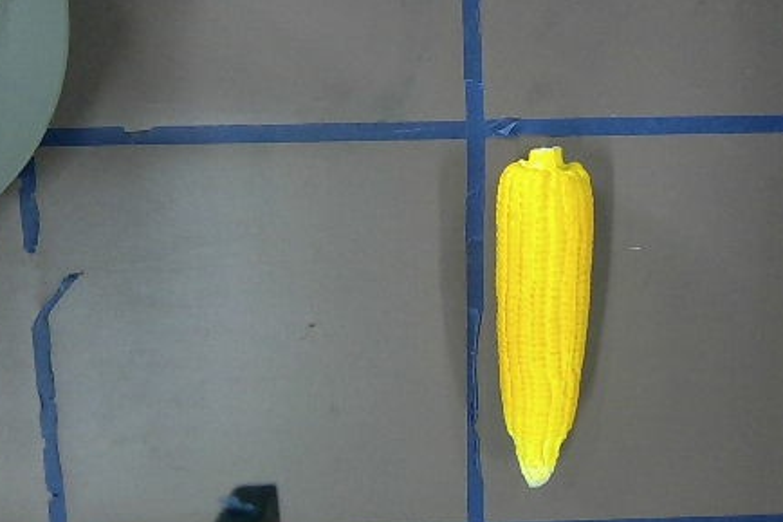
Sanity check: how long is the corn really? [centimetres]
19.0cm
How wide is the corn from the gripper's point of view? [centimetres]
4.9cm
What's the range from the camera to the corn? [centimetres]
43.4cm
